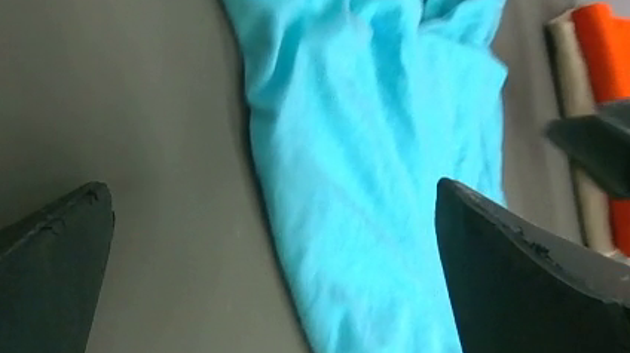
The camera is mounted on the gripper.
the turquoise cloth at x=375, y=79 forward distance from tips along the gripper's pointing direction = 10 centimeters
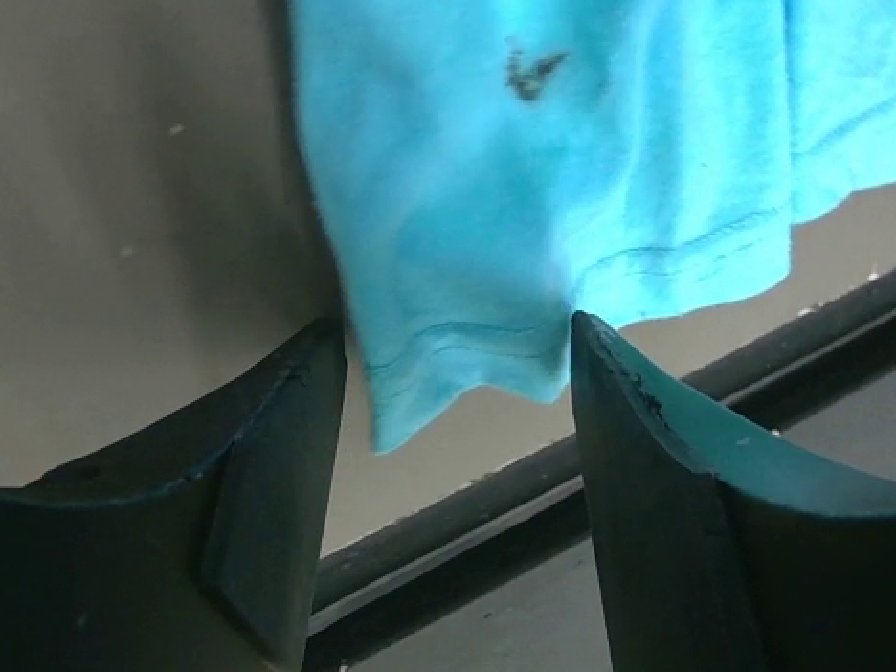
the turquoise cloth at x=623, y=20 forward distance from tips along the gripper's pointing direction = 3 centimeters
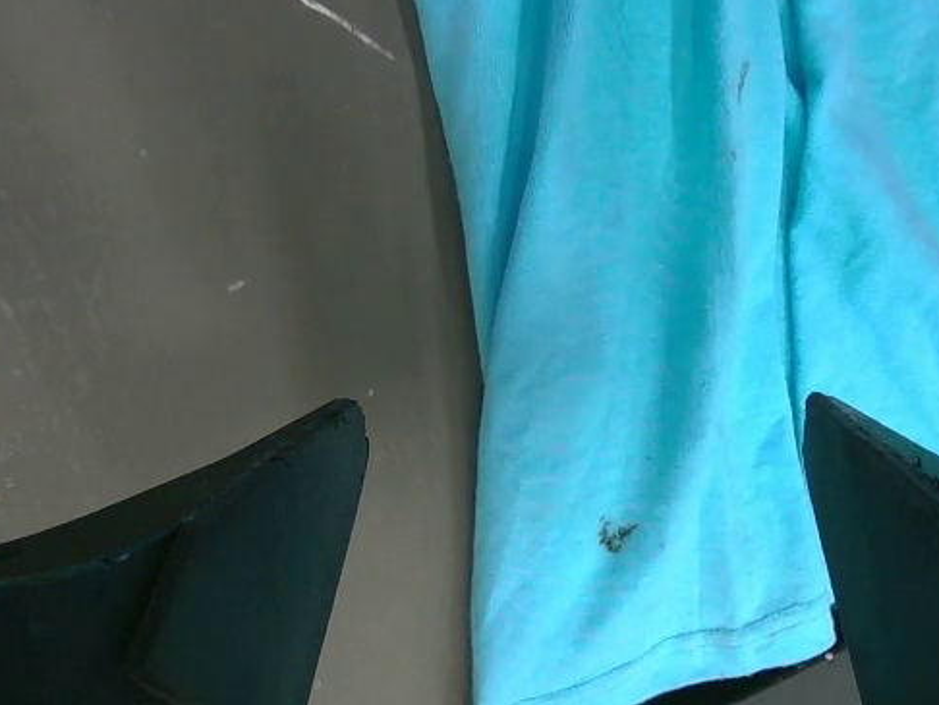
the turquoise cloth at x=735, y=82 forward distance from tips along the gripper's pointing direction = 8 centimeters
